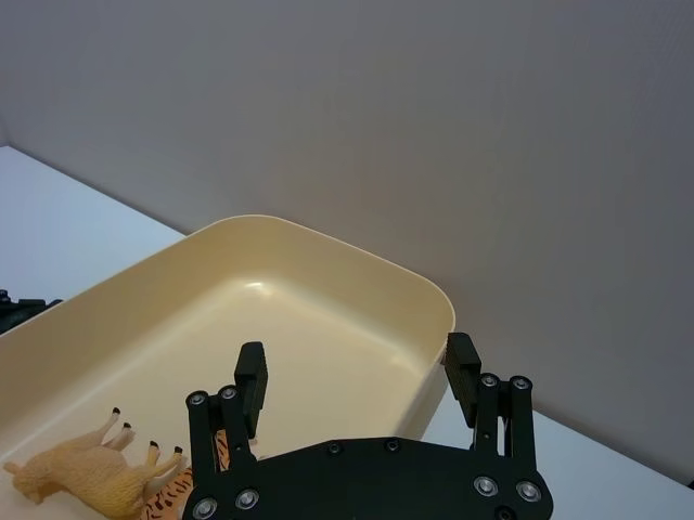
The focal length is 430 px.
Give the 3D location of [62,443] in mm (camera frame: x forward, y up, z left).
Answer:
(285, -124, 191)

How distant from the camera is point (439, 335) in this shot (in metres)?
0.339

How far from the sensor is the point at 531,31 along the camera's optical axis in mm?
224

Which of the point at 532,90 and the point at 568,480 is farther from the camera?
the point at 568,480

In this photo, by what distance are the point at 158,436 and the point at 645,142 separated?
0.363 m

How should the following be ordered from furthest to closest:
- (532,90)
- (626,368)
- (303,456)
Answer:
(626,368)
(532,90)
(303,456)

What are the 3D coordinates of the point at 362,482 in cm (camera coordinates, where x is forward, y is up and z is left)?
(10.7, -5.6, -0.4)

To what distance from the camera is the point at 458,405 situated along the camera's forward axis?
34.6 centimetres

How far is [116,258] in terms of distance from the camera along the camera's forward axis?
485mm

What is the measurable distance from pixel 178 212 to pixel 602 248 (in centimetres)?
45.0

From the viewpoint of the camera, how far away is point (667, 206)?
8.97 inches

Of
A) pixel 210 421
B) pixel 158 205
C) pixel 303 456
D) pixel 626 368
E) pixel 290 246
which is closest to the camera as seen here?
pixel 303 456

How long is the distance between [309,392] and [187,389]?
0.099 meters

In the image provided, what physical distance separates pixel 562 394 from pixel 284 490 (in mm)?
295

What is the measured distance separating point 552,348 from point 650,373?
6.0 cm

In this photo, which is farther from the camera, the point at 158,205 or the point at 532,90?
the point at 158,205

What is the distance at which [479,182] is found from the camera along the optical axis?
28.3 centimetres

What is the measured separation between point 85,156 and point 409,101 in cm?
50.8

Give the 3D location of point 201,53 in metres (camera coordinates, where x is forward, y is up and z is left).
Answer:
(0.368, 0.180, 0.126)

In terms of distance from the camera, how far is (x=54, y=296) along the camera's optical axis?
1.424 feet

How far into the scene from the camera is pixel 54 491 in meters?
0.273

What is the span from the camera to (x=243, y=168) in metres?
0.413

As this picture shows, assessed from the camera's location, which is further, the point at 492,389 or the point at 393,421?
the point at 393,421
